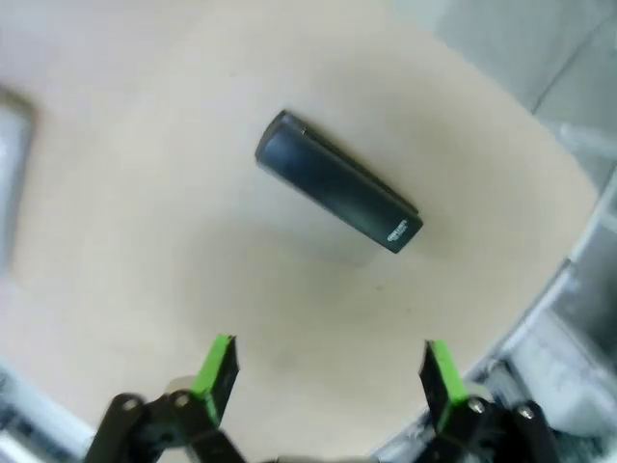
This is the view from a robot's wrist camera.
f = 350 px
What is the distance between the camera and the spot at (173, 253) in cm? Its depth is about 27.1 cm.
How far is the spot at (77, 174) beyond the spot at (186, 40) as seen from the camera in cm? 3.8 cm behind.
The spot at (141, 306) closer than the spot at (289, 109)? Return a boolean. False
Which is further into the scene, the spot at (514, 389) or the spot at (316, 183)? The spot at (514, 389) is the farther one.
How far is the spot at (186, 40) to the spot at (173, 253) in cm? About 16.8 cm apart.
